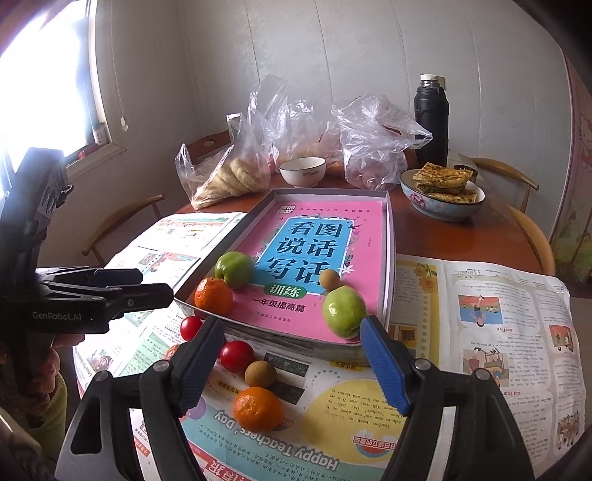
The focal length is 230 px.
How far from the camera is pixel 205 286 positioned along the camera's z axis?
22.2 cm

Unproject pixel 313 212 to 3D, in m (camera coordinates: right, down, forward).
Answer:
(0.037, -0.083, 0.404)

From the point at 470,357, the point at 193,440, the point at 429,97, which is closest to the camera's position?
the point at 193,440

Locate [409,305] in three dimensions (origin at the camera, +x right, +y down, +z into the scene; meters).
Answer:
(0.128, 0.052, 0.225)

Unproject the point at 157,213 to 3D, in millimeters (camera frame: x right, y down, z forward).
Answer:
(-687, -230, 983)

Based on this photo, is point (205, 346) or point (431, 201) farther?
point (431, 201)

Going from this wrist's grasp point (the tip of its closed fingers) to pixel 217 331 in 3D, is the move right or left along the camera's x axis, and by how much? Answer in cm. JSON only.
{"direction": "left", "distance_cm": 4.0}

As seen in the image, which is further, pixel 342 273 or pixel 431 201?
pixel 431 201

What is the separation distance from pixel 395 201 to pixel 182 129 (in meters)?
1.316

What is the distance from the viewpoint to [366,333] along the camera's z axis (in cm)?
10.7

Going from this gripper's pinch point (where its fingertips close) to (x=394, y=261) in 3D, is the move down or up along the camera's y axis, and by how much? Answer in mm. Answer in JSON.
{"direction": "up", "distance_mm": 33}

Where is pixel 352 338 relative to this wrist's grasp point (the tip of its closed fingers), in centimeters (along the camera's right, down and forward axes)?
(5.2, 3.5, 6.1)

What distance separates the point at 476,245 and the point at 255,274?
1.152ft

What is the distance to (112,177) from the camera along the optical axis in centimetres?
77.9

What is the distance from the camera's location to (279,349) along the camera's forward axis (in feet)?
0.691

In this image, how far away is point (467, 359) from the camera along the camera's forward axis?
0.157m

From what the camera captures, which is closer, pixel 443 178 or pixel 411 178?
pixel 443 178

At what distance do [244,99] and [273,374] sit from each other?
1403mm

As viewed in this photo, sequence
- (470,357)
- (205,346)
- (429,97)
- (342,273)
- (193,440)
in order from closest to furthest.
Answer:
(205,346) → (193,440) → (470,357) → (342,273) → (429,97)

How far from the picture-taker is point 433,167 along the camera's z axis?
37.5 cm

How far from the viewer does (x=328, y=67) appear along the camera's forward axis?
832 millimetres

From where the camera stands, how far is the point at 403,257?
28.8 centimetres

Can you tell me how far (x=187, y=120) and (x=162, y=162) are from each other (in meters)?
0.355

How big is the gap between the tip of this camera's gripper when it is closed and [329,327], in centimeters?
7.4

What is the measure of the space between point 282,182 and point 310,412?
549 mm

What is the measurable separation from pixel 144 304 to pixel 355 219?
32.4 centimetres

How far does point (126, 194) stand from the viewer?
0.877m
